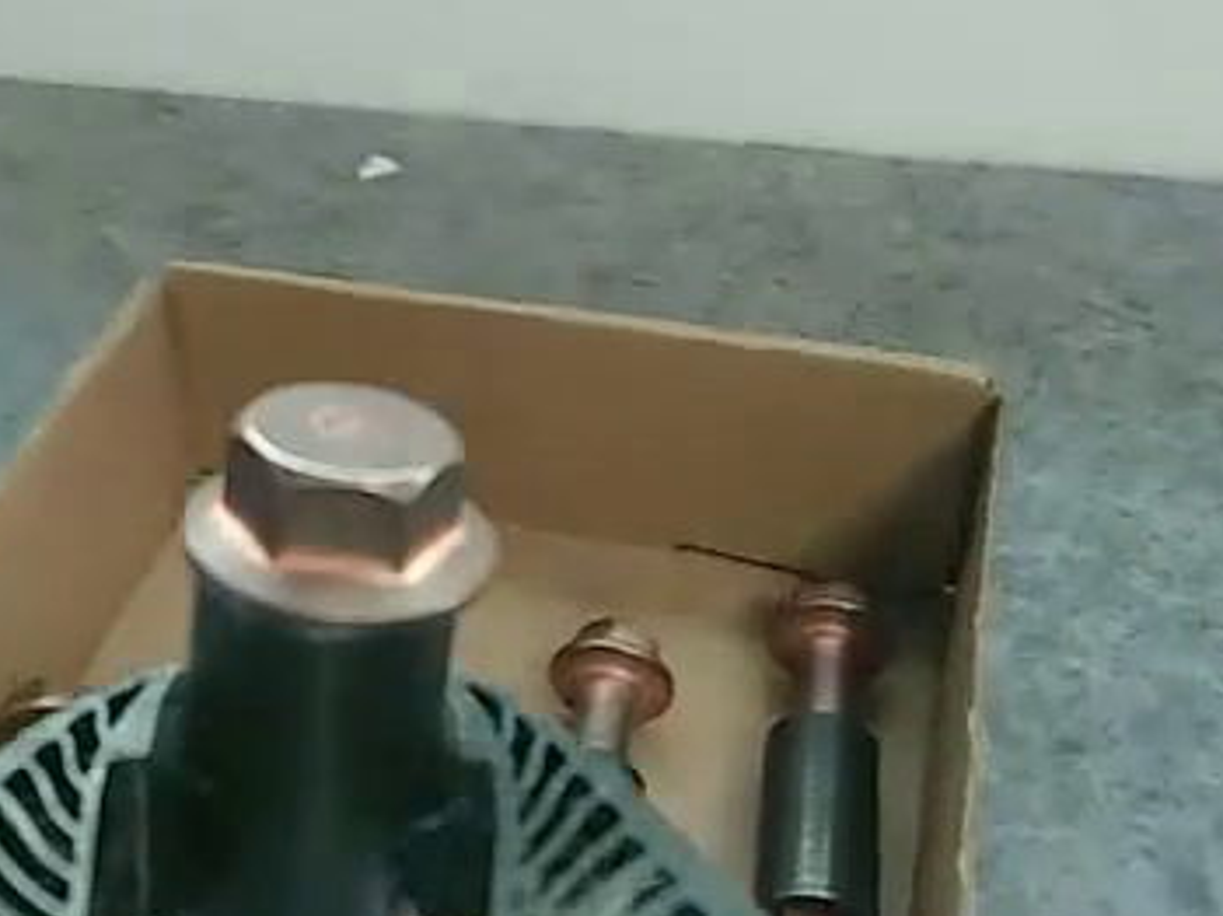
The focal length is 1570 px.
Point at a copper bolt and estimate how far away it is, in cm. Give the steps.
Pixel: (613, 683)
Endpoints: (565, 647), (654, 720)
Apparent span = sqrt((654 - 565)^2 + (720 - 647)^2) = 115 px
Actual span ≈ 1.9 cm
Distance = focal length * actual span / apparent span = 1570 * 1.9 / 115 = 25.9 cm
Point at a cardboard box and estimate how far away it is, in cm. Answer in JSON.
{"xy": [669, 473], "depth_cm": 29.2}
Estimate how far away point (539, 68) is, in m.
0.425
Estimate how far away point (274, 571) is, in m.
0.104
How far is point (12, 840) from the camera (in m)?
0.101
